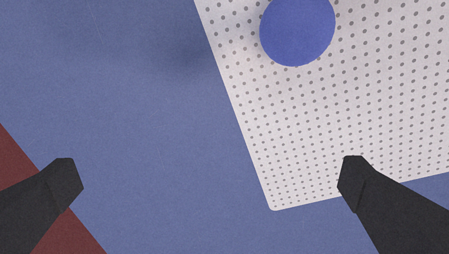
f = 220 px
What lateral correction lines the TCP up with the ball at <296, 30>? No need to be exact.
5 cm to the right.
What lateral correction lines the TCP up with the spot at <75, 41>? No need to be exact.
14 cm to the left.
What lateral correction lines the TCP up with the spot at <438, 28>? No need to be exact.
20 cm to the right.
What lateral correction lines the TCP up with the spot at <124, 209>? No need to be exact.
14 cm to the left.
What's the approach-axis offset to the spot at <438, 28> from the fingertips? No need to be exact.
15 cm.
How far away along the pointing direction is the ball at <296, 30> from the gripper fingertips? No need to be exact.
9 cm.
